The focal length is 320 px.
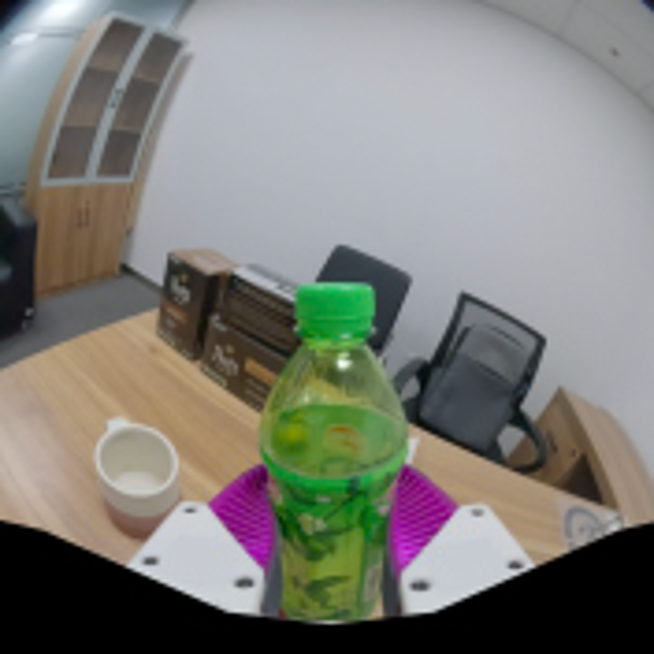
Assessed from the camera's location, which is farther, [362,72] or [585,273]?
[362,72]

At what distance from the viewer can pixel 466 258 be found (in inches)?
55.88

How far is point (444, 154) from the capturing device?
1.319 metres

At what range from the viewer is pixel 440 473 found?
433mm

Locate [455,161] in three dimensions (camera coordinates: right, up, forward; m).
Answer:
(0.605, 0.788, 1.312)

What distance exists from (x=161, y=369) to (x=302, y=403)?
412 millimetres

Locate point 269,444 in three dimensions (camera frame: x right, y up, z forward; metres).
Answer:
(-0.017, -0.035, 0.093)

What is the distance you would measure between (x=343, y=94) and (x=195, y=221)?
1189mm

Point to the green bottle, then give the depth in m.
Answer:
(332, 436), 0.087 m

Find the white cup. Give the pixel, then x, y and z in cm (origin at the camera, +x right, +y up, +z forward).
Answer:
(139, 473), at (-17.9, -13.9, 24.7)

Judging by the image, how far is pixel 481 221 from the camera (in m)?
1.349

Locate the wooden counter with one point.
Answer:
(27, 436)

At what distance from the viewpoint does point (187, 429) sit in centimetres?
35.3

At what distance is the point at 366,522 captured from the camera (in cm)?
9.1

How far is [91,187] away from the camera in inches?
59.69

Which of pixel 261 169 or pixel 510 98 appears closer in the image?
pixel 510 98

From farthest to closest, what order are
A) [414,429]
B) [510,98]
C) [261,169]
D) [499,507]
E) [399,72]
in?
1. [261,169]
2. [399,72]
3. [510,98]
4. [414,429]
5. [499,507]

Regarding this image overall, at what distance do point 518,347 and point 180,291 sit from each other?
1.038 m

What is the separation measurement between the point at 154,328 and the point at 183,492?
32.3cm

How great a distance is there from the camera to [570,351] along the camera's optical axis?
1316mm
